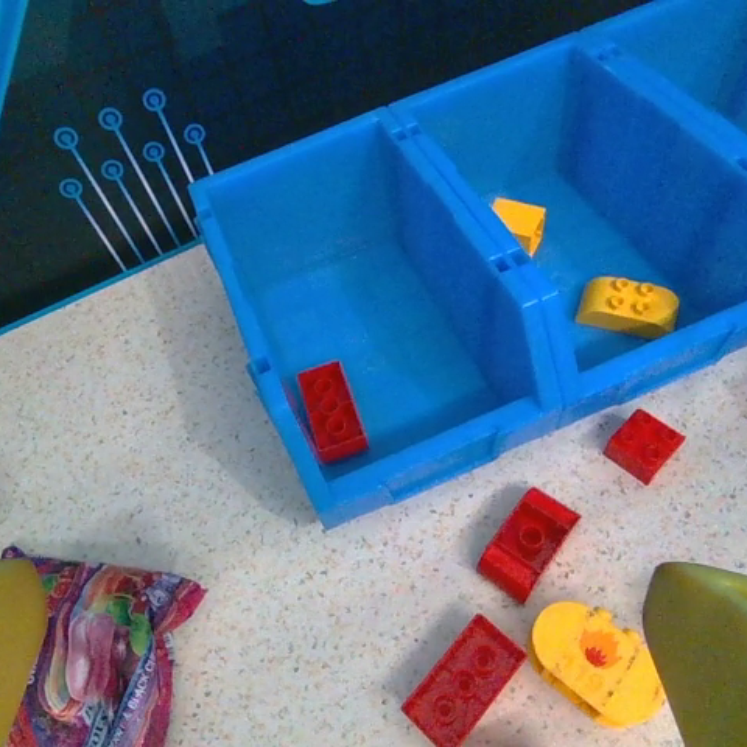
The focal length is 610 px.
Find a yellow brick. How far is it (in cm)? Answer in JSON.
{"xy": [620, 304], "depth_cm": 41.0}
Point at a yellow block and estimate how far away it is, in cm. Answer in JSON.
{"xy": [596, 662], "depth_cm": 29.2}
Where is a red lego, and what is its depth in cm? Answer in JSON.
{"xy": [478, 665], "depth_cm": 31.1}
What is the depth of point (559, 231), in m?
0.480
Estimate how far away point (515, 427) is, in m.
0.342
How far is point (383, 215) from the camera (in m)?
0.484
